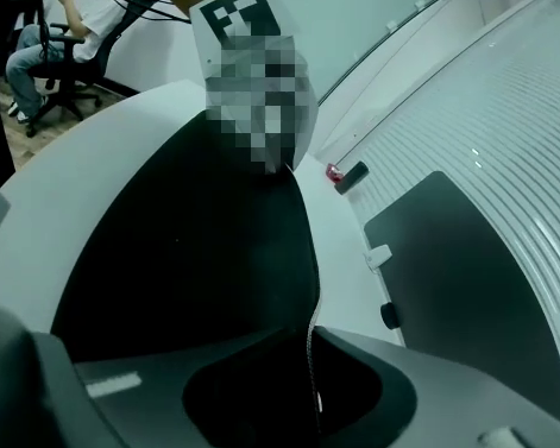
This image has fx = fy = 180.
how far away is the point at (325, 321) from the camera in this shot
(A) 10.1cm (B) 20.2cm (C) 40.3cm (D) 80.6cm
(B)
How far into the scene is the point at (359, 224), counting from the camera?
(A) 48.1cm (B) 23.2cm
(A)
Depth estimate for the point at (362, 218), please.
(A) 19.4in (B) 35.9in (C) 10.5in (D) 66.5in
(A)
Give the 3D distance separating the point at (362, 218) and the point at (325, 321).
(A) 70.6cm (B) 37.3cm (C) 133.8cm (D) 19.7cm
(B)
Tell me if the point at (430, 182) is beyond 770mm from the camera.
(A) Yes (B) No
(B)
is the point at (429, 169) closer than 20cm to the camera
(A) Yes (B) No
(B)
